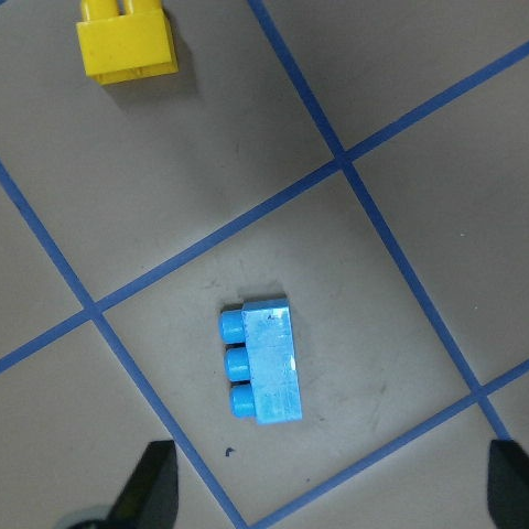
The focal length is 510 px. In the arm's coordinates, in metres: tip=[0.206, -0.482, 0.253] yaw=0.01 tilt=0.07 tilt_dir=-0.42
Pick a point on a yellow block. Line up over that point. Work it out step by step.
Yellow block: at (128, 46)
Where the gripper would land: (291, 295)
Offset right in the picture: about -0.113 m
Offset up in the picture: about 0.183 m
Picture right, in the arm's axes = (cos(yaw), sin(yaw)) = (cos(0.01), sin(0.01)) = (1.000, 0.010)
Picture up, in the arm's axes = (-sin(yaw), cos(yaw)) = (-0.010, 1.000)
Move = offset right * picture right + offset up * picture up = -0.113 * (1.000, 0.010) + 0.183 * (-0.010, 1.000) = (-0.115, 0.182) m
New position = tip + move = (0.206, -0.482) + (-0.115, 0.182) = (0.091, -0.300) m
Distance to move = sqrt((-0.115)^2 + 0.182^2) = 0.215 m
Already lined up (within 0.02 m)? 0.215 >= 0.02, so no
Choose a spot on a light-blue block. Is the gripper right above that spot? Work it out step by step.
Light-blue block: at (265, 363)
Where the gripper would land: (291, 295)
Offset right in the picture: about -0.022 m
Offset up in the picture: about -0.048 m
Picture right, in the arm's axes = (cos(yaw), sin(yaw)) = (cos(0.01), sin(0.01)) = (1.000, 0.010)
Picture up, in the arm's axes = (-sin(yaw), cos(yaw)) = (-0.010, 1.000)
Move = offset right * picture right + offset up * picture up = -0.022 * (1.000, 0.010) + (-0.048) * (-0.010, 1.000) = (-0.022, -0.048) m
New position = tip + move = (0.206, -0.482) + (-0.022, -0.048) = (0.184, -0.530) m
Distance to move = sqrt((-0.022)^2 + (-0.048)^2) = 0.053 m
Lined up (within 0.02 m)? 0.053 >= 0.02, so no
